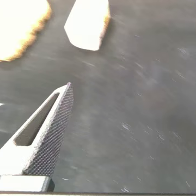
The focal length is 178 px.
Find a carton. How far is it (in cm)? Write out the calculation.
Pixel: (88, 23)
Edge pixels: (69, 15), (107, 28)
Size in the image = √((107 − 69)² + (28 − 15)²) = 40 px
Physical size ≈ 6.7 cm
Distance = focal length × physical size ÷ size in the image = 178 × 6.7 ÷ 40 = 29.8 cm
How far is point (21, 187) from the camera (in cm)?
6.5
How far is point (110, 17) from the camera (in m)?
0.322
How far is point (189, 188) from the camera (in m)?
0.222
